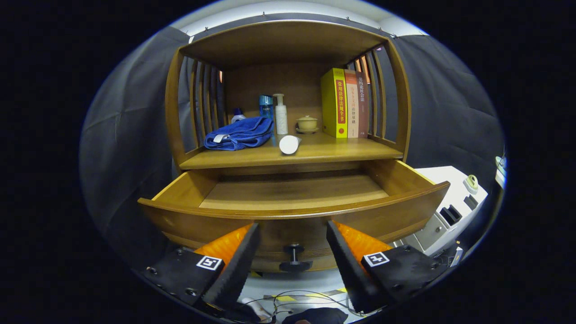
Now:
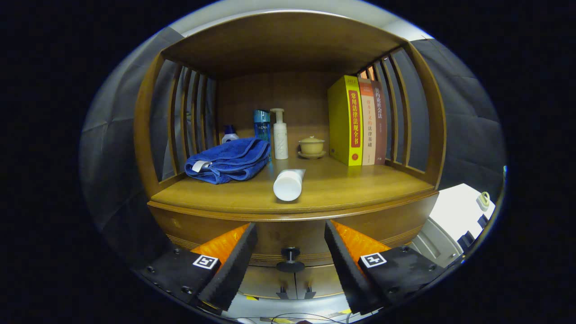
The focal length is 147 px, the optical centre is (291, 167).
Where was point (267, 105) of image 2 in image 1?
[270, 91]
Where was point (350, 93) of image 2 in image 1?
[337, 82]
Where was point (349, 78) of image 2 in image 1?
[337, 70]
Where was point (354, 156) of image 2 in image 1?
[341, 130]
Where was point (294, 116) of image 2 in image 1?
[292, 99]
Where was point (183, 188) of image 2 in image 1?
[206, 156]
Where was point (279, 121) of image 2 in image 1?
[280, 104]
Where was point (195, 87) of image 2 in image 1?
[209, 77]
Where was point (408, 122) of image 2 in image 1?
[384, 104]
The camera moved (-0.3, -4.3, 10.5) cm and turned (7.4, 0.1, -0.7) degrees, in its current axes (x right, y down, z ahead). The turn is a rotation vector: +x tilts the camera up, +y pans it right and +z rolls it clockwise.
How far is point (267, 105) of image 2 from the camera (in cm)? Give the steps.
Same point in image 1: (270, 91)
Lens distortion: too large to triangulate
Estimated depth ≈ 48.8 cm
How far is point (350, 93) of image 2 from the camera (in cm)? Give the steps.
Same point in image 1: (337, 82)
Lens distortion: too large to triangulate
Estimated depth ≈ 31.8 cm
